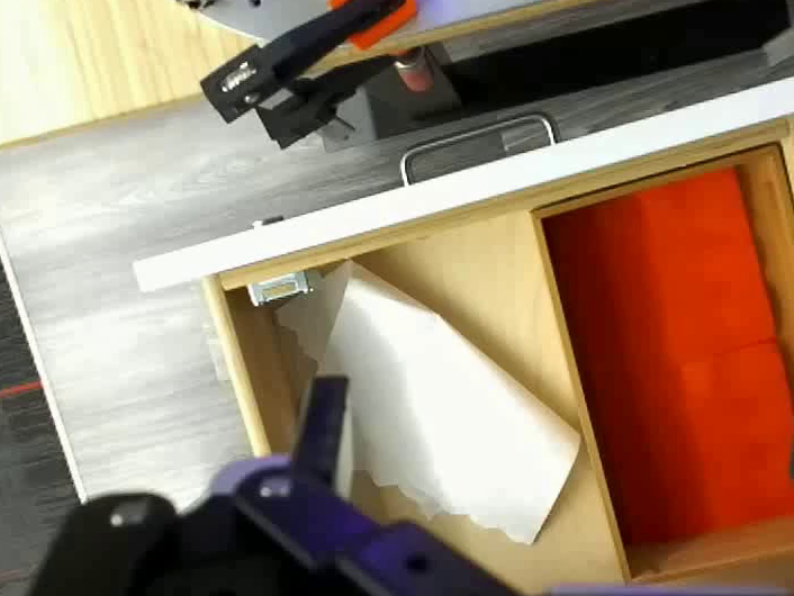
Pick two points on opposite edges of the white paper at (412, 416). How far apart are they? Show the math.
Physical span ≈ 12.9 cm
Opposite edges: (367, 471), (473, 344)
Span in pixels = √((473 − 367)² + (471 − 344)²) = 165 px
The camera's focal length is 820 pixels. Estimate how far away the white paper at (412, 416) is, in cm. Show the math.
Depth = focal length × physical span / span in pixels = 820 × 12.9 / 165 = 64.1 cm
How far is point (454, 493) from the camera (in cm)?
61.7
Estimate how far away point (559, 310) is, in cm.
52.9
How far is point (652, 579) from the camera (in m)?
0.550
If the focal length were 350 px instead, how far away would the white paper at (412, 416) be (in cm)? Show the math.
Depth = focal length × physical span / span in pixels = 350 × 12.9 / 165 = 27.4 cm
